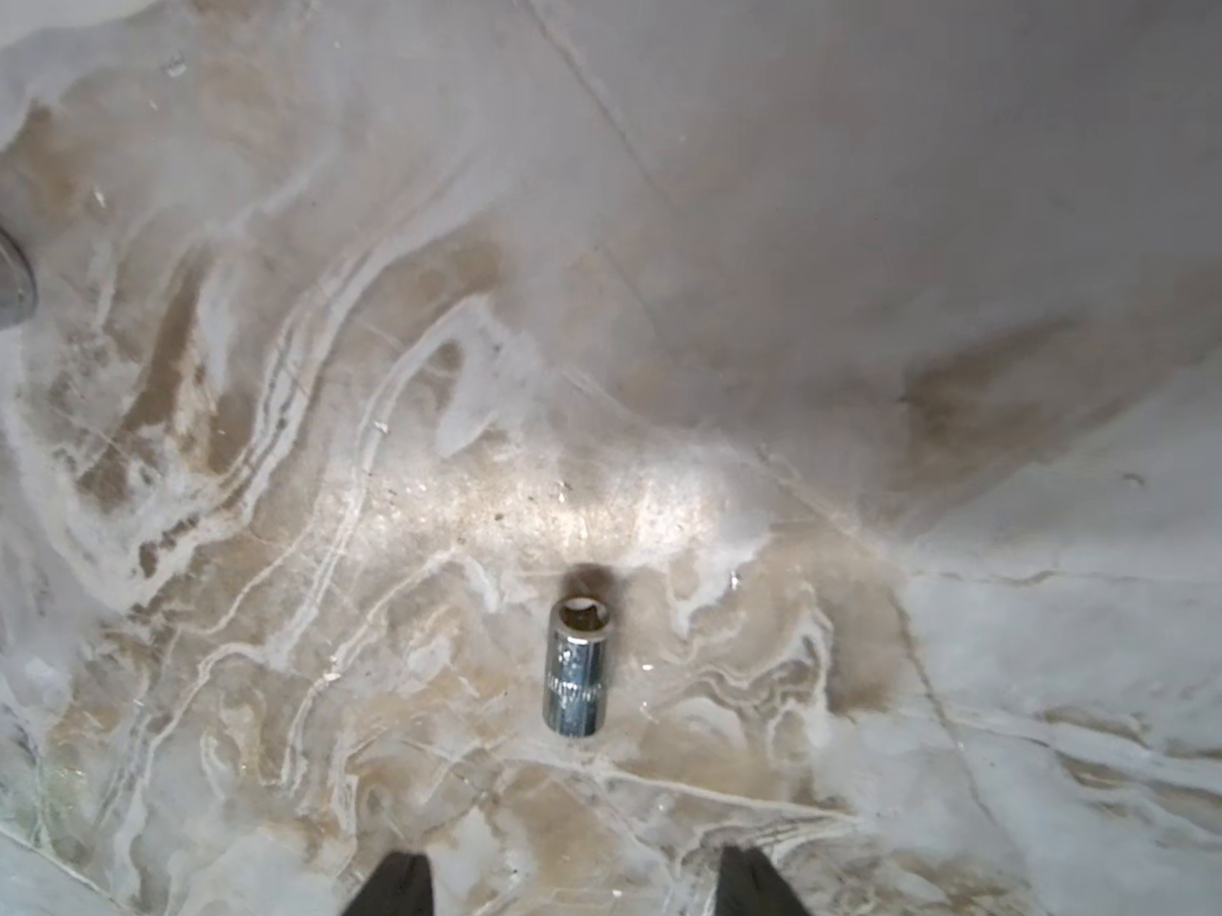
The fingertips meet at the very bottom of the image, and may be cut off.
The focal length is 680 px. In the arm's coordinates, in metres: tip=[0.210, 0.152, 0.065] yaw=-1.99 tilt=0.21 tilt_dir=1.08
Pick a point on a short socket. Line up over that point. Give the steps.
Short socket: at (581, 617)
Where the gripper would land: (635, 639)
Error right in the picture: about -0.011 m
Error up in the picture: about 0.009 m
Picture right, in the arm's axes = (cos(yaw), sin(yaw)) = (cos(-1.99), sin(-1.99)) = (-0.407, -0.913)
Picture up, in the arm's axes = (-sin(yaw), cos(yaw)) = (0.913, -0.407)
Move = error right * picture right + error up * picture up = -0.011 * (-0.407, -0.913) + 0.009 * (0.913, -0.407) = (0.013, 0.006) m
Target = tip + move = (0.210, 0.152) + (0.013, 0.006) = (0.223, 0.158) m
Length of the move = sqrt(0.013^2 + 0.006^2) = 0.014 m
Already lined up (within 0.02 m)? 0.014 < 0.02, so yes
